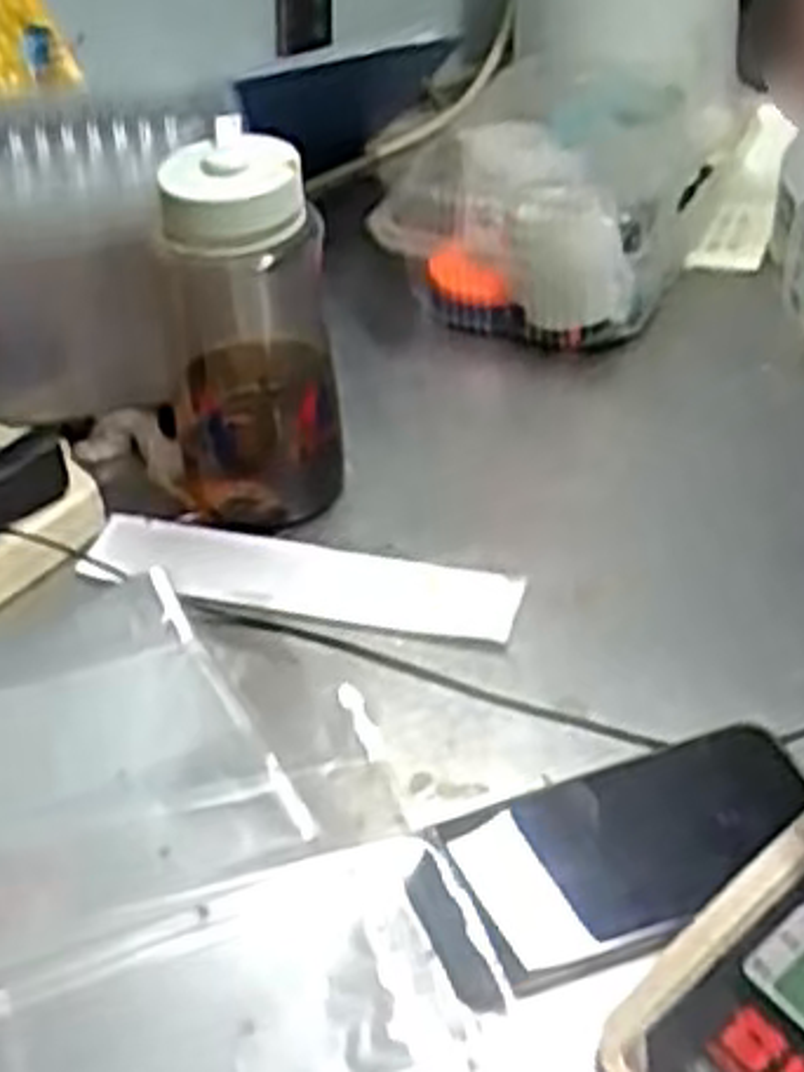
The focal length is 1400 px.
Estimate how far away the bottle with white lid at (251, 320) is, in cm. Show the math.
Endpoints: (232, 113), (268, 528)
True span ≈ 20.4 cm
Apparent span = √((268 - 232)² + (528 - 113)²) = 417 px
Distance = focal length × true span / apparent span = 1400 × 20.4 / 417 = 68.5 cm
